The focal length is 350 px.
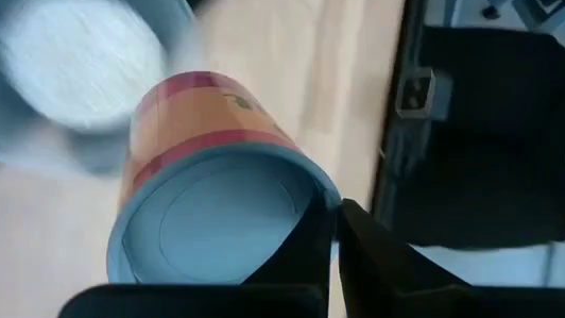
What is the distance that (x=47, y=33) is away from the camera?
241 millimetres

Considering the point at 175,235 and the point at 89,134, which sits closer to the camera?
the point at 175,235

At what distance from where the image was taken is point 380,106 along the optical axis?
1.207ft

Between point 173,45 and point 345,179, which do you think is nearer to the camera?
point 173,45

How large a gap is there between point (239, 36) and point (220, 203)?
230mm

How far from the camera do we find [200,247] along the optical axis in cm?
12.1

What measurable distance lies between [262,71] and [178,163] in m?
0.243

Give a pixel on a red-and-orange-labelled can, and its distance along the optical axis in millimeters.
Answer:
(210, 198), 116 millimeters

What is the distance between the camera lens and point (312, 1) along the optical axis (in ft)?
1.083

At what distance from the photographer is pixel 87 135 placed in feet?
0.834

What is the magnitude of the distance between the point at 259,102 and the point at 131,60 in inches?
4.45

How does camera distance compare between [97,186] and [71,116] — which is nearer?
[71,116]

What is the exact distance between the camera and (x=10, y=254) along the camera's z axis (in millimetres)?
267

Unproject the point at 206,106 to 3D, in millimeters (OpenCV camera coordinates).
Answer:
(-27, -18, 123)

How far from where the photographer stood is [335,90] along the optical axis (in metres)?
0.347

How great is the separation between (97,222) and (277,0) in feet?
0.817

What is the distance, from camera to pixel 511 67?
554 mm

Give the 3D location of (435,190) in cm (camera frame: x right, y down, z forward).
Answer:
(25.3, 5.2, 55.6)
